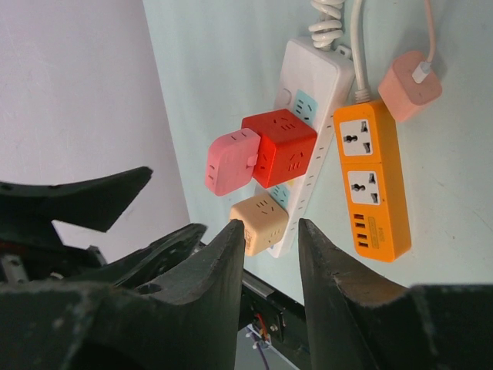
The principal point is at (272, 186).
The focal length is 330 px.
Please provide the camera-relative position of the orange power strip as an (x, y, z) triple in centimetres, using the convention x right, y down, z forward.
=> (8.7, -5.6, 30.5)
